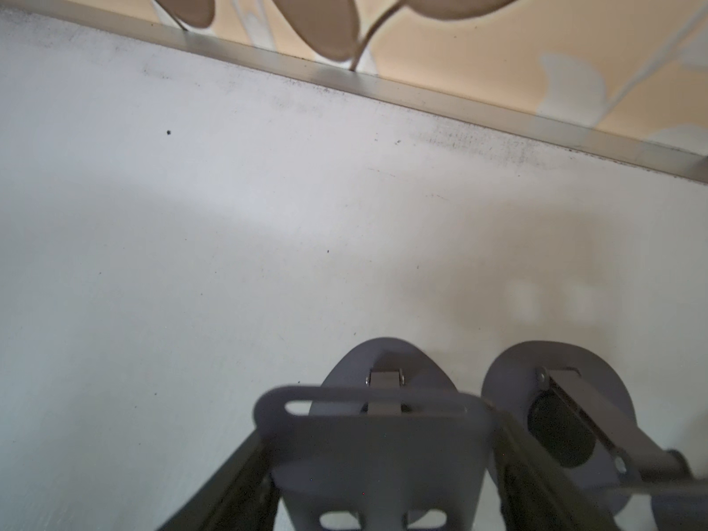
(1) Depth to the point at (657, 151), please.
[A] 8.6 cm [B] 3.9 cm [C] 18.7 cm
Solution: C
(2) Depth to the point at (82, 260), please.
[A] 42.0 cm [B] 21.7 cm
Solution: B
(3) Depth to the point at (388, 107), please.
[A] 101.1 cm [B] 214.9 cm [C] 22.4 cm [D] 47.5 cm
Solution: C
